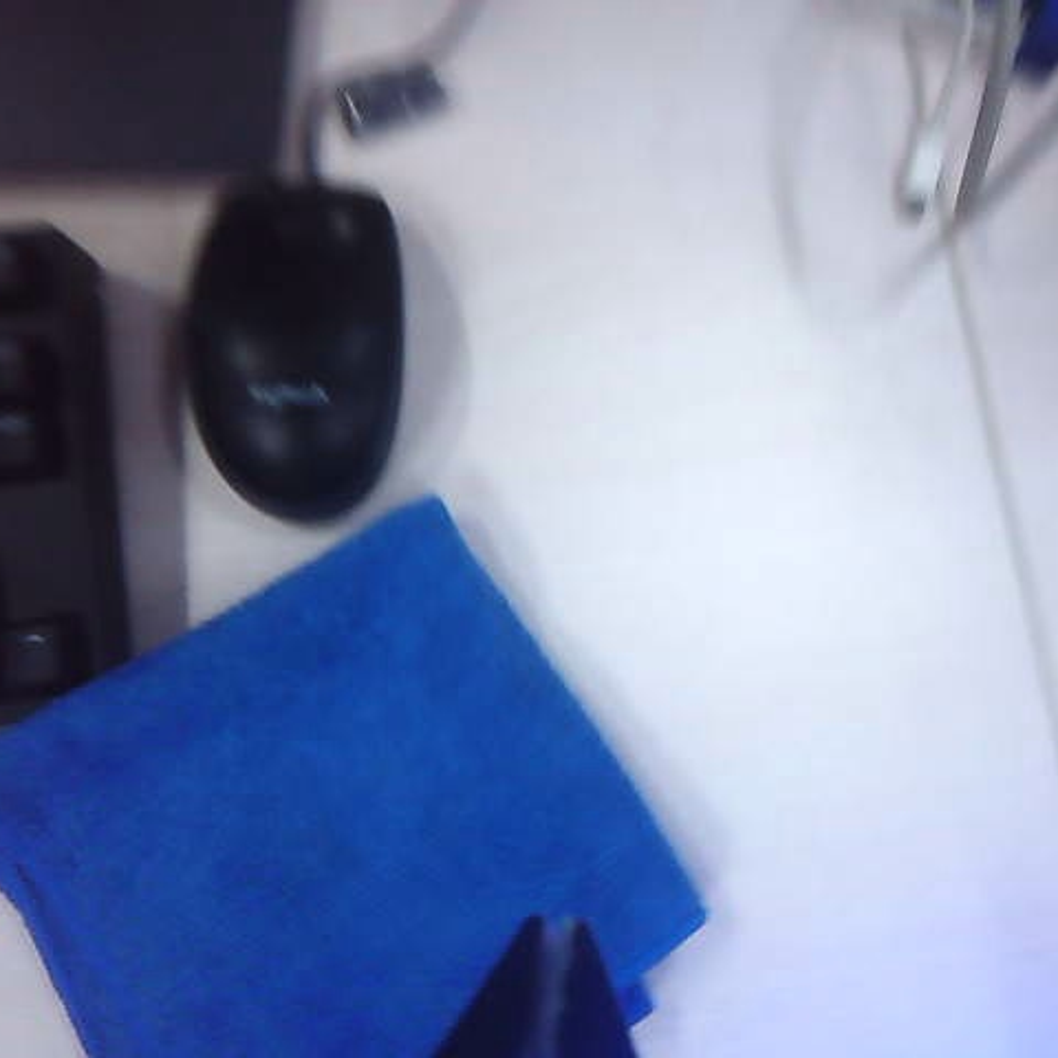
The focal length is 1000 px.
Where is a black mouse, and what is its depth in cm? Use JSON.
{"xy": [298, 344], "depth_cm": 28.4}
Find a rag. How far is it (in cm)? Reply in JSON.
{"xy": [316, 805], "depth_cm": 27.4}
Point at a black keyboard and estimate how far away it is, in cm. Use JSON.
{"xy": [16, 472], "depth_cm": 26.5}
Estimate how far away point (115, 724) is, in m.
0.26
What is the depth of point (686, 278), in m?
0.35
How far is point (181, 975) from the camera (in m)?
0.26
